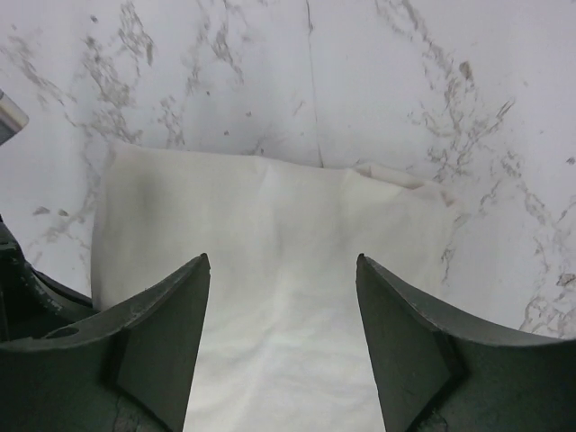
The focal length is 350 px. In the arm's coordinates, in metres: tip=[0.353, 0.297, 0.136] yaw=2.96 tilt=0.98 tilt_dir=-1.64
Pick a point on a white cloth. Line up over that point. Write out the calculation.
White cloth: pixel (283, 229)
Going straight down, the gripper lands at: (307, 261)
Gap right in the image ≈ -0.016 m
Gap up in the image ≈ 0.022 m
Image right, in the arm's axes = (cos(yaw), sin(yaw)) = (cos(2.96), sin(2.96)) = (-0.984, 0.181)
Image up, in the arm's axes = (-sin(yaw), cos(yaw)) = (-0.181, -0.984)
Move = gap right · image right + gap up · image up = -0.016 · (-0.984, 0.181) + 0.022 · (-0.181, -0.984) = (0.012, -0.025) m
New position = tip + move = (0.353, 0.297) + (0.012, -0.025) = (0.365, 0.272) m
Distance to move = √(0.012² + (-0.025)²) = 0.028 m
Lined up already (within 0.02 m)? 0.028 ≥ 0.02, so no
